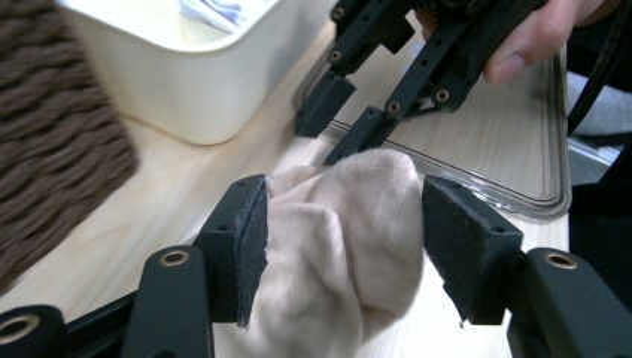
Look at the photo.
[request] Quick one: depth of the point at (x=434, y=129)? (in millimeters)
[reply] 246 millimeters
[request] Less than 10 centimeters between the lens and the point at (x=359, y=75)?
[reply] nope
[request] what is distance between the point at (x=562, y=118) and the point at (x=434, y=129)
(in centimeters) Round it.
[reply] 13 centimeters
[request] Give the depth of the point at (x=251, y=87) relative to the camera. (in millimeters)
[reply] 196 millimeters
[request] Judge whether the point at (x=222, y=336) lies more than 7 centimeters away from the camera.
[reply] yep
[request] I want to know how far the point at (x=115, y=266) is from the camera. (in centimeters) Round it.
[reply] 16 centimeters
